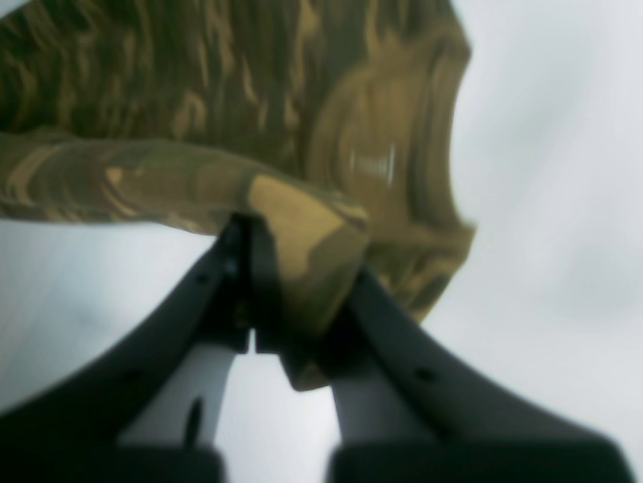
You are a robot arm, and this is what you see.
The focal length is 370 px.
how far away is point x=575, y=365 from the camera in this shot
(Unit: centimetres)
20.1 centimetres.
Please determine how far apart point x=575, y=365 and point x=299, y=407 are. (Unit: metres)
0.152 metres.
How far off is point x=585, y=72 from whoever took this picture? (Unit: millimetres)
235 millimetres.
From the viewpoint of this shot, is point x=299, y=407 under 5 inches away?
No.
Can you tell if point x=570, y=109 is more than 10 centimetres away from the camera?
Yes.
